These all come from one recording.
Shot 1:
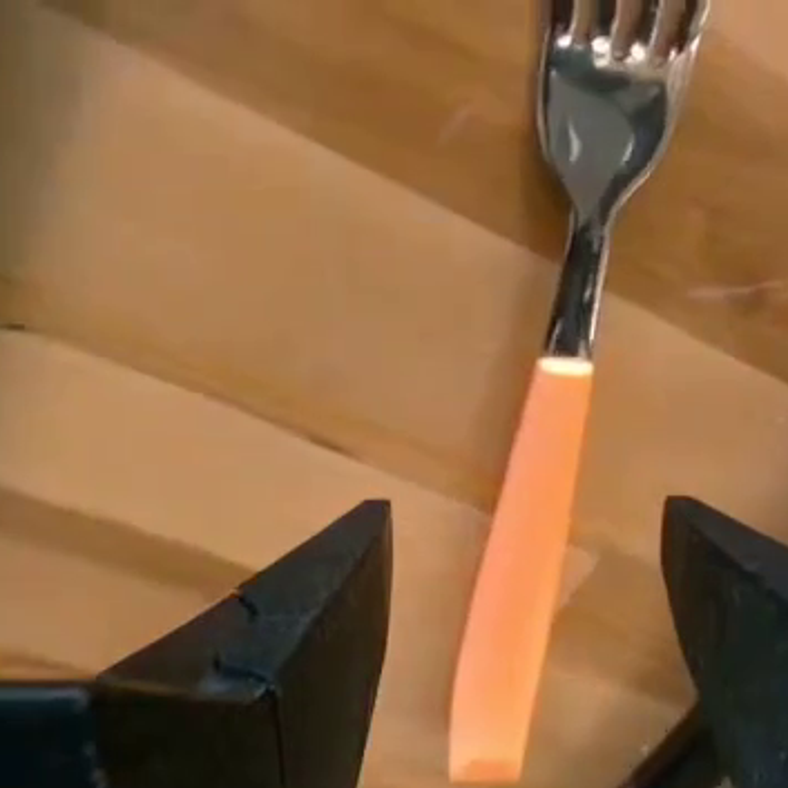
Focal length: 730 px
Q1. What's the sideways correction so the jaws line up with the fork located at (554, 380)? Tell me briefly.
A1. Just about 0.7 cm to the right.

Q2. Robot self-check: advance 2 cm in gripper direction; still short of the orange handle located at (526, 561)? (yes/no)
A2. yes

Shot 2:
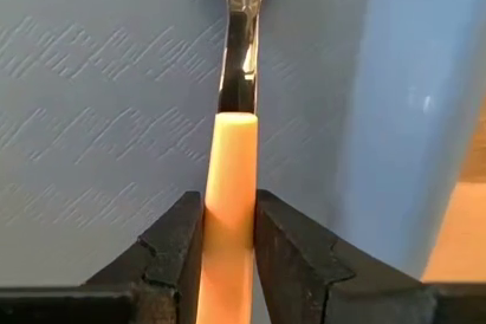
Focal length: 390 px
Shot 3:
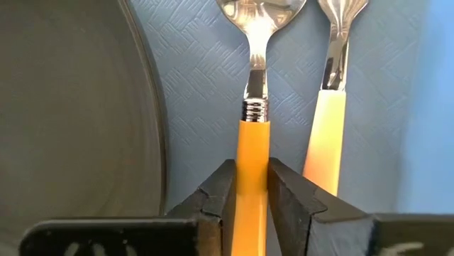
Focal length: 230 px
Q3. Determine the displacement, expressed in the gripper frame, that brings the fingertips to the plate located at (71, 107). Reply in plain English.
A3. To get to the plate located at (71, 107): 10.7 cm to the left, 1.9 cm up and 3.8 cm forward.

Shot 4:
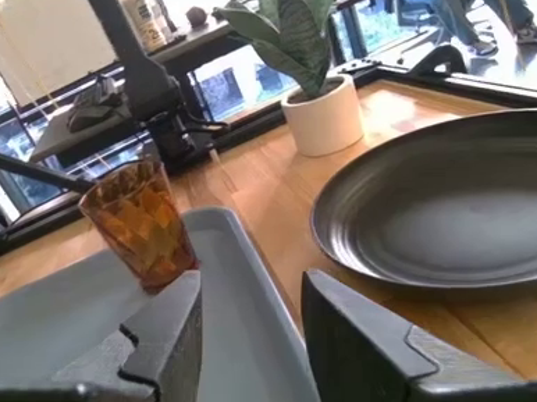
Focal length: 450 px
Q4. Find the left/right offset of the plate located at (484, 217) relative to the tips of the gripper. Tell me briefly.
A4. Approximately 21.1 cm to the right.

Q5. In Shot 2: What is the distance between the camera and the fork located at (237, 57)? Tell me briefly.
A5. Estimated at 9.6 cm.

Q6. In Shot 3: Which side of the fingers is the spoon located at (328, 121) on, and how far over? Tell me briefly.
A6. Just about 3.3 cm to the right.

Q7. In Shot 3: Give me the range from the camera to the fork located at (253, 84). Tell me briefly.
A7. Depth: 10.4 cm.

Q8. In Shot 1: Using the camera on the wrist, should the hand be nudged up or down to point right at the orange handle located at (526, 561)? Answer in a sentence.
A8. That's a move down.

